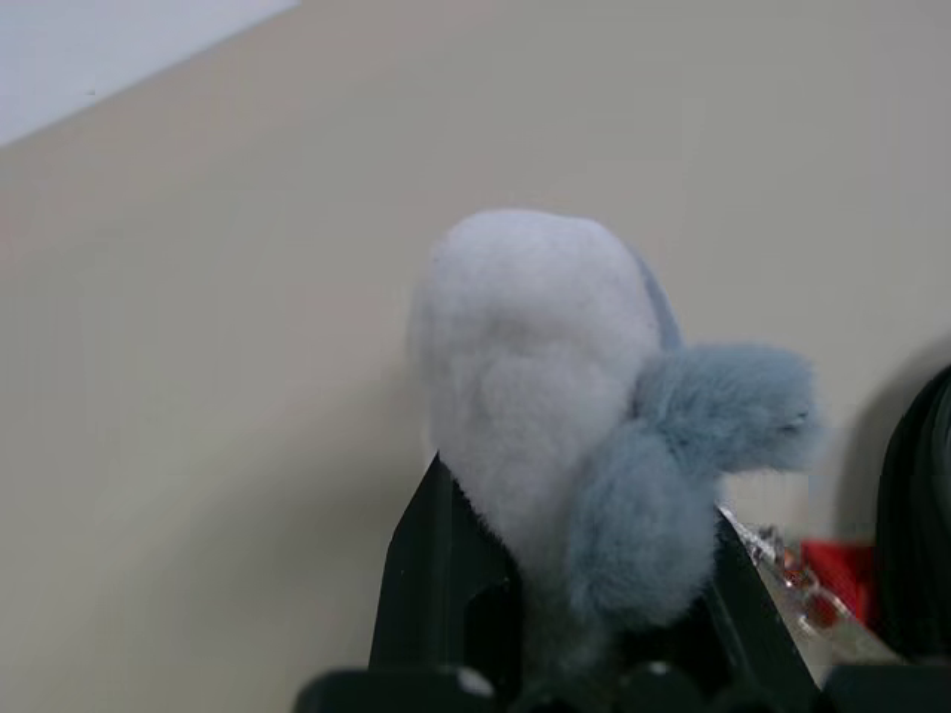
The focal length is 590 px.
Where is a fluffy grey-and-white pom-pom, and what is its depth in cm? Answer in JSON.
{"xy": [572, 403], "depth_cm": 6.7}
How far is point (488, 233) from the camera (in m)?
0.079
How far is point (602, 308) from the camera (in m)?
0.074
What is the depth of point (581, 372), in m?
0.068
